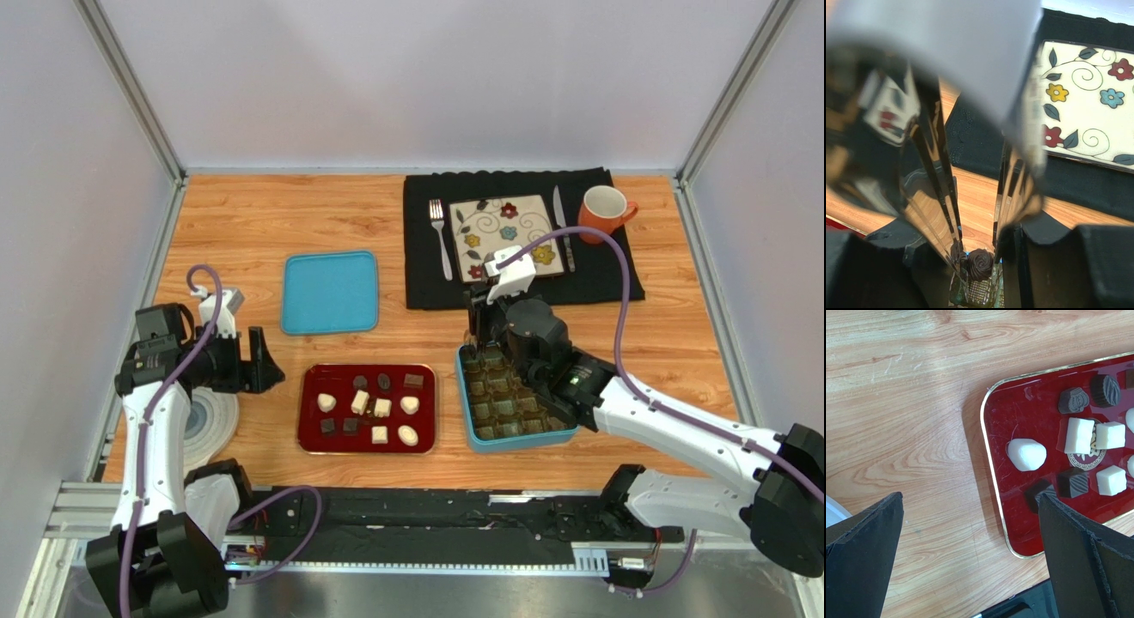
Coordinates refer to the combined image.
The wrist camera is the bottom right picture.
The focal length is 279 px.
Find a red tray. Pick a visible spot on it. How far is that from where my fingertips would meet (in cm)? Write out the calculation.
Where the fingertips would meet: at (970, 502), depth ~ 14.9 cm
Red tray: at (1028, 406), depth ~ 25.7 cm
Ahead = object depth - fingertip depth = 25.7 - 14.9 = 10.8 cm
Right of the fingertips ~ 5.3 cm
Down from the fingertips ~ -7.5 cm
Straight-line distance = sqrt(ahead**2 + right**2 + down**2) = sqrt(10.8**2 + 5.3**2 + (-7.5)**2) = 14.2 cm
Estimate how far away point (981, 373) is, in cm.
23.8
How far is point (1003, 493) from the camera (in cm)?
26.3
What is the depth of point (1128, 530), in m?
0.341
